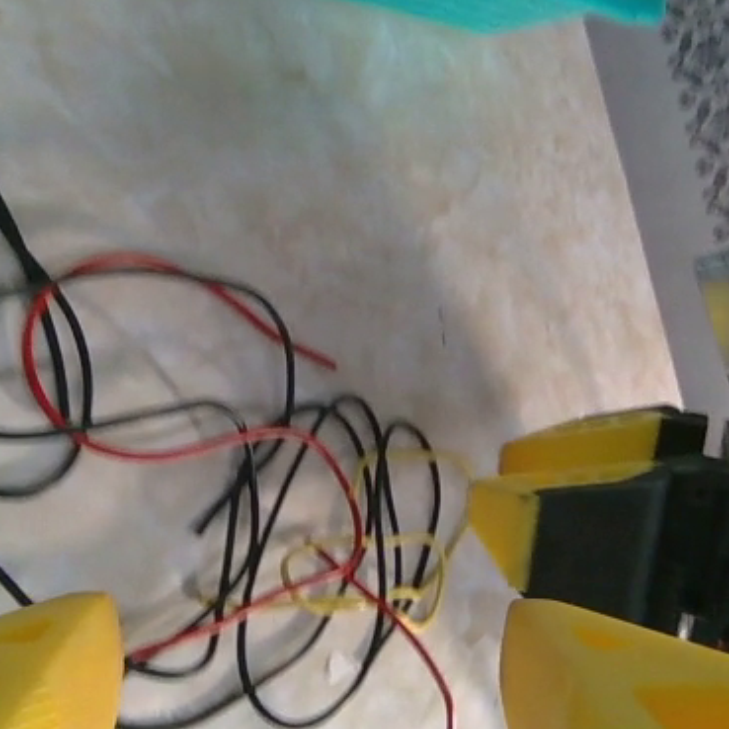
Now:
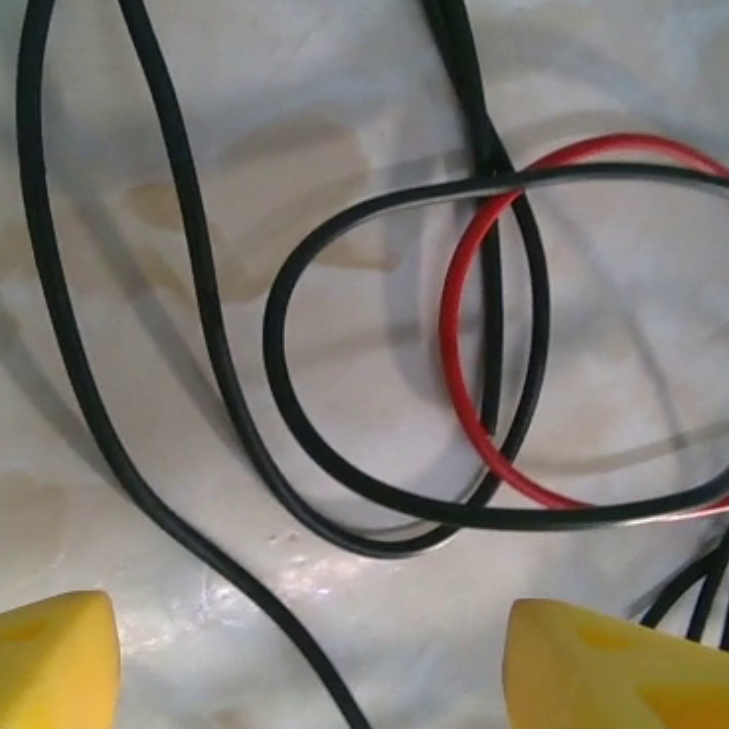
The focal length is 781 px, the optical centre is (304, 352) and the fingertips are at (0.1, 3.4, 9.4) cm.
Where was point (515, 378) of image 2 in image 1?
[77, 393]
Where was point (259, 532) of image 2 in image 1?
out of view
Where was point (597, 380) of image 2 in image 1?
[133, 390]
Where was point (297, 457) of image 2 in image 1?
out of view
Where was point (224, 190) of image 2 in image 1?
out of view
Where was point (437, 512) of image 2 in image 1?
[47, 472]
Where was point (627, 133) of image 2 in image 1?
[117, 254]
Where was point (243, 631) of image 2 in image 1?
out of view
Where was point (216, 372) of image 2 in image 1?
out of view
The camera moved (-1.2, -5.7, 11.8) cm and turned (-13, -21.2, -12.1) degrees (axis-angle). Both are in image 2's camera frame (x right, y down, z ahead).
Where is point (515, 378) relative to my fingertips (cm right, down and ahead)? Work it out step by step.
Same point in image 1: (77, 393)
Lens distortion: small
With the camera's turn undone = (77, 393) rotated by (13, 21.2, 12.1) degrees = (385, 198)
Disparity in y = 198 − 378 = -180 px
Pixels from centre = 198 − 352 = -154 px
Depth = (focal length × move down − pixels from centre × move ahead) / disparity = (781 × (-5.7) − (-154) × 11.8) / (-180) = (-4451.7 − (-1817.2)) / (-180) = -2634.5 / (-180) = 14.6 cm
Right of the camera = (x − centre x) × depth / focal length = (515 − 304) × 14.6 / 781 = 3.9 cm
Down from the camera = (y − centre y) × depth / focal length = (378 − 352) × 14.6 / 781 = 0.5 cm
From the fingertips = (right, down, depth) − fingertips = (3.9, 0.5, 14.6) − (0.1, 3.4, 9.4) = (3.8, -2.9, 5.2) cm
Between the fingers? no
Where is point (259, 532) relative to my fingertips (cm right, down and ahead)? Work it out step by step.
Same point in image 1: out of view, so can't triangulate
Depth ≈ 13.0 cm
Right of the camera = (x − centre x) × depth / focal length = (259 − 304) × 13.0 / 781 = -0.7 cm
Down from the camera = (y − centre y) × depth / focal length = (532 − 352) × 13.0 / 781 = 3.0 cm
From the fingertips = (right, down, depth) − fingertips = (-0.7, 3.0, 13.0) − (0.1, 3.4, 9.4) = (-0.8, -0.4, 3.6) cm
Between the fingers? no
